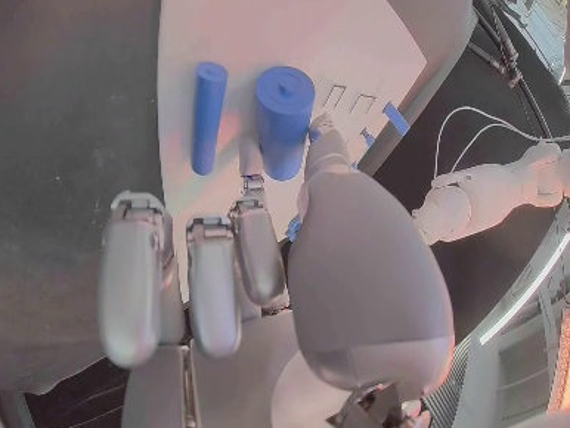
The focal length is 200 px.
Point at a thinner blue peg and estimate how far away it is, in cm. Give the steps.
Position in the image: (207, 115)
Edge pixels: (205, 175), (212, 63)
Apparent size = sqrt((212 - 205)**2 + (175 - 63)**2) = 112 px
True size ~ 4.8 cm
Distance from the camera = focal length * true size / apparent size = 200 * 4.8 / 112 = 8.6 cm
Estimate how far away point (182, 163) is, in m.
0.11
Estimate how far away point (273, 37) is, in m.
0.09
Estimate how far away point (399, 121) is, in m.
0.25
